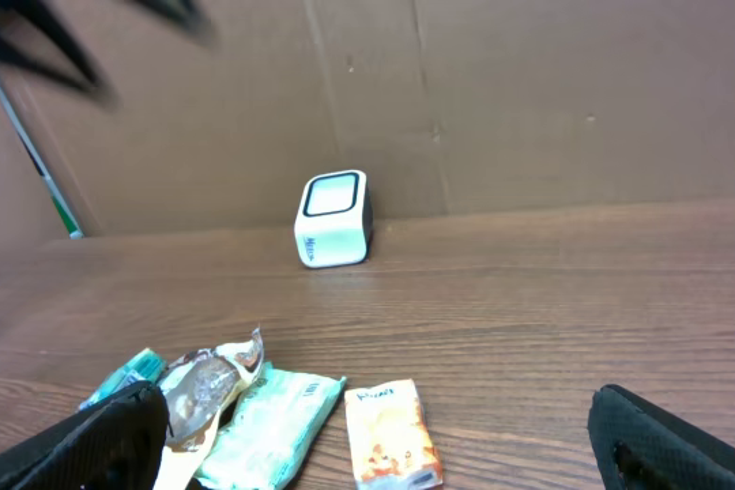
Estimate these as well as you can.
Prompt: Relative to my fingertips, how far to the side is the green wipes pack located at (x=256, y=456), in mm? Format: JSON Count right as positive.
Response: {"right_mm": -81}

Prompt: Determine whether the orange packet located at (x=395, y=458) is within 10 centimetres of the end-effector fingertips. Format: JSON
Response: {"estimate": false}

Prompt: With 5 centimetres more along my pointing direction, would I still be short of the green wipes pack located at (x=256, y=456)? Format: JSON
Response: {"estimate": true}

